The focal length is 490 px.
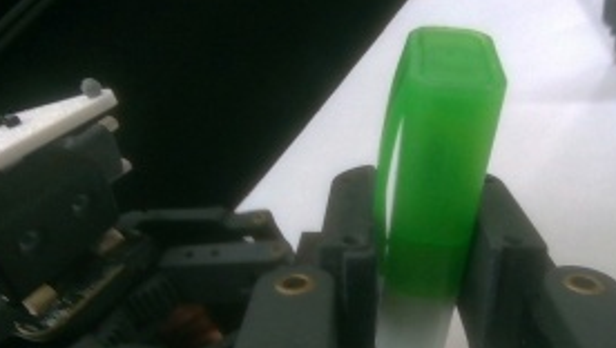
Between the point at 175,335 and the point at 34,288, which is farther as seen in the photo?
the point at 175,335

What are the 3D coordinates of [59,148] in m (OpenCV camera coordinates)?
(-0.084, -0.009, 0.178)

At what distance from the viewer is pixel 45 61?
44.30 inches

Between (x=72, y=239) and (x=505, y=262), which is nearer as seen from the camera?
(x=505, y=262)

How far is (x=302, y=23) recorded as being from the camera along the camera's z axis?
4.287 feet

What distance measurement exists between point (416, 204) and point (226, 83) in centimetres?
122.1

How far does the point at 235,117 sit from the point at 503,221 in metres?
1.223

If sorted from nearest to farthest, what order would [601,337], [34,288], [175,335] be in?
[601,337] → [34,288] → [175,335]

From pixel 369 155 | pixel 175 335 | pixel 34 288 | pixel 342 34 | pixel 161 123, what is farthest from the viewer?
pixel 342 34

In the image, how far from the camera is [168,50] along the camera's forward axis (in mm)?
1206

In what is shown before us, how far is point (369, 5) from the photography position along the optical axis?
53.64 inches

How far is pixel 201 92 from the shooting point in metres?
1.239

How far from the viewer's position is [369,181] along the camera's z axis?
9.7 cm

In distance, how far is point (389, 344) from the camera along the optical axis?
9.2 centimetres

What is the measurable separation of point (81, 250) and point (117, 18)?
1111 millimetres

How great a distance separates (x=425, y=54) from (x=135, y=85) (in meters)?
1.203

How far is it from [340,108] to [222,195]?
0.820 m

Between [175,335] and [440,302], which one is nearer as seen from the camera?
[440,302]

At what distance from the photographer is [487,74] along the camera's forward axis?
0.070m

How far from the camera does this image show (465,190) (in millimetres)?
75

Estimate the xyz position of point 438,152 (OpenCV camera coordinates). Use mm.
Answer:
(20, -3, 73)

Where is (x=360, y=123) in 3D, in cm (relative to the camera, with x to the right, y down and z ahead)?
(5.0, -4.7, 44.8)

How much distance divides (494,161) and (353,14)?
1.164 meters
